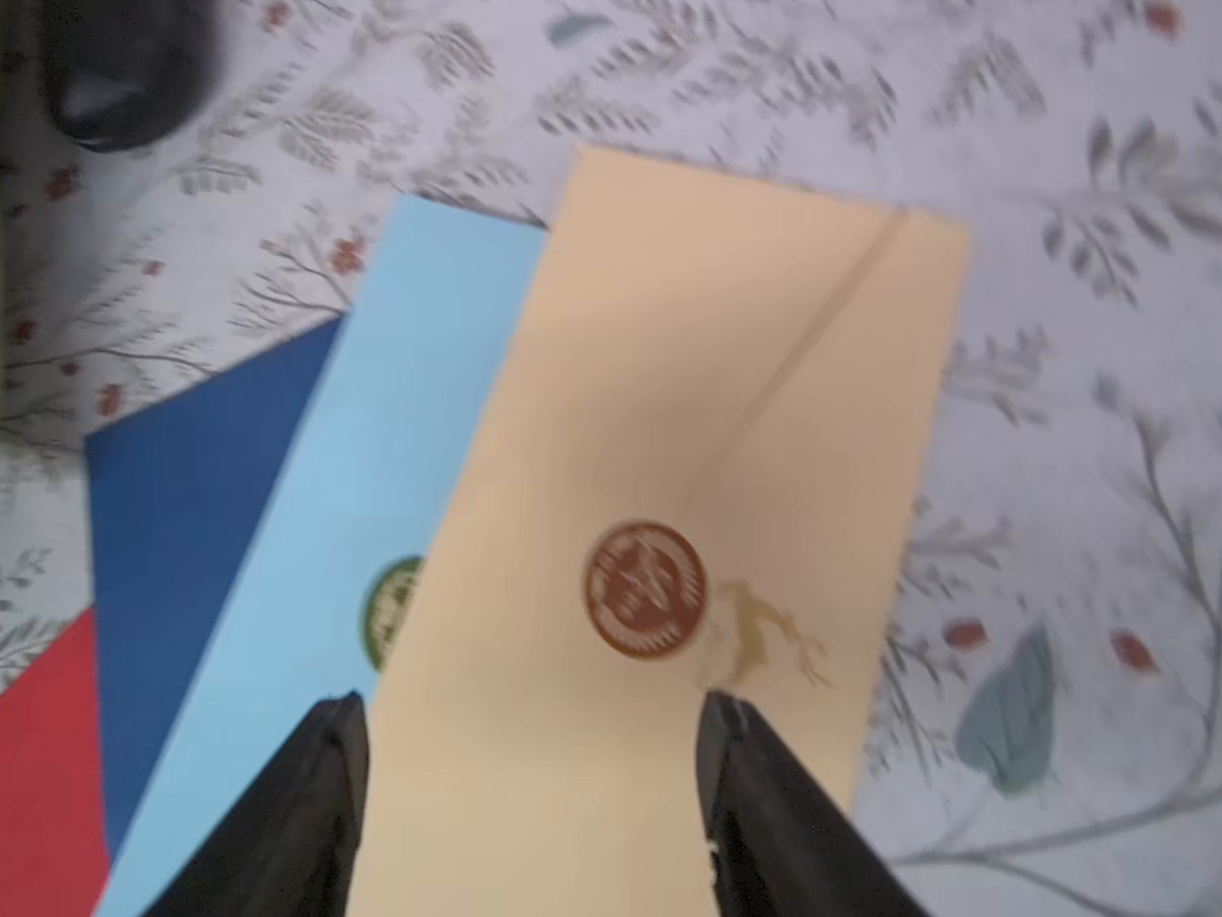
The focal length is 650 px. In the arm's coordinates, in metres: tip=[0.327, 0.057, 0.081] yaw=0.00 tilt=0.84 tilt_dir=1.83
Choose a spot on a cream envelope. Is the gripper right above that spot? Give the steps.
Cream envelope: pixel (694, 406)
Spot straight below the gripper: (613, 695)
Gap right in the image ≈ 0.024 m
Gap up in the image ≈ 0.068 m
Image right, in the arm's axes = (cos(yaw), sin(yaw)) = (cos(0.00), sin(0.00)) = (1.000, 0.000)
Image up, in the arm's axes = (-sin(yaw), cos(yaw)) = (0.000, 1.000)
Move = gap right × image right + gap up × image up = 0.024 × (1.000, 0.000) + 0.068 × (0.000, 1.000) = (0.024, 0.068) m
Target = tip + move = (0.327, 0.057) + (0.024, 0.068) = (0.351, 0.125) m
Distance to move = √(0.024² + 0.068²) = 0.072 m
Lined up (within 0.02 m)? 0.072 ≥ 0.02, so no
